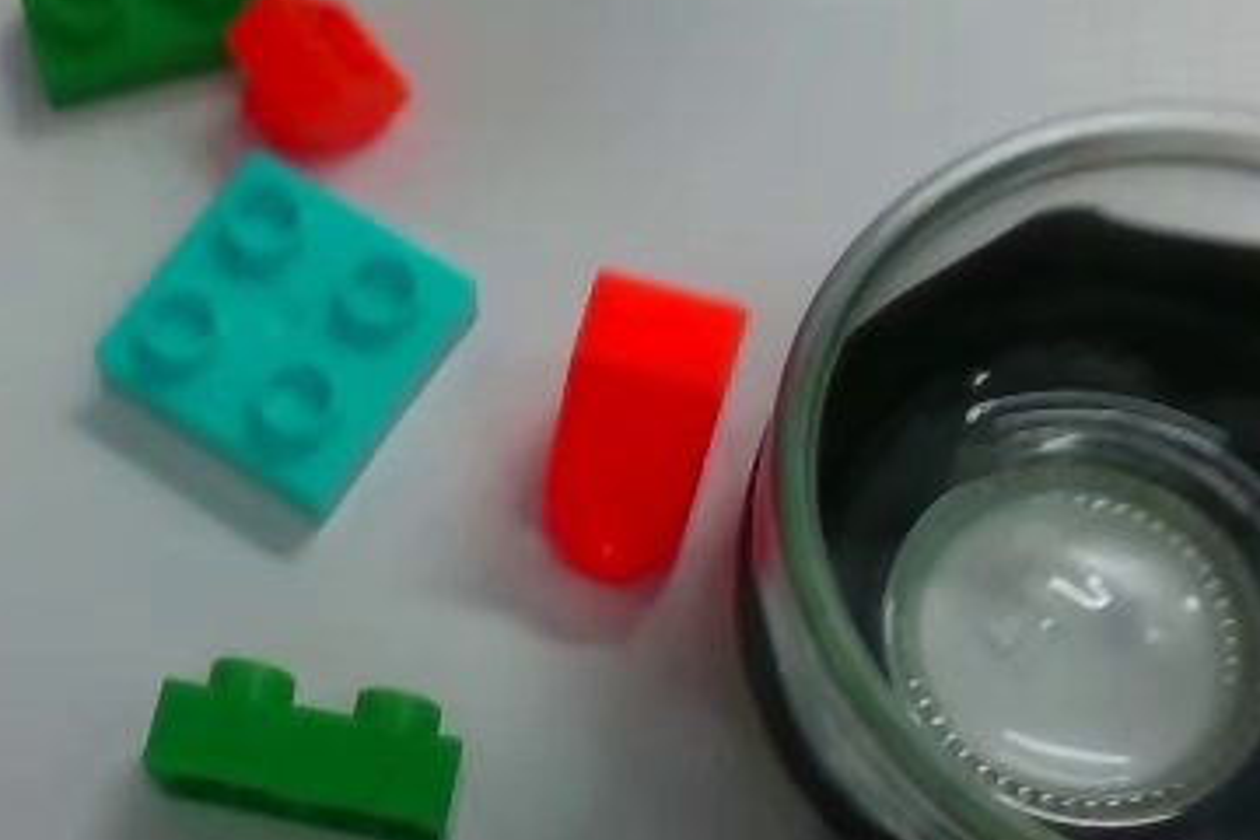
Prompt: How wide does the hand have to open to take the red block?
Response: 1.6 cm

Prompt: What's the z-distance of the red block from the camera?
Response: 21.4 cm

